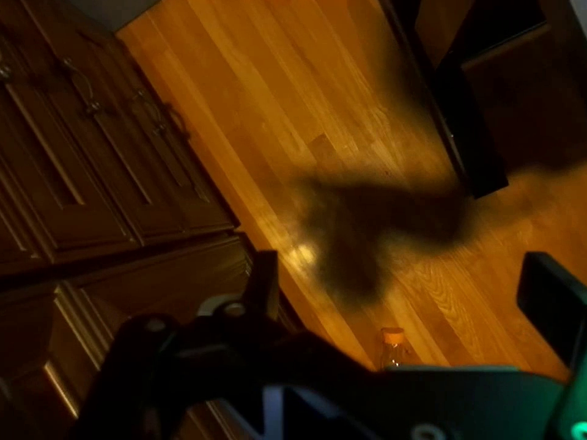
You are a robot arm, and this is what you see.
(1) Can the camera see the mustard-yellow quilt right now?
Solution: No
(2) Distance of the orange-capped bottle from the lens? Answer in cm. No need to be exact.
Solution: ~106 cm
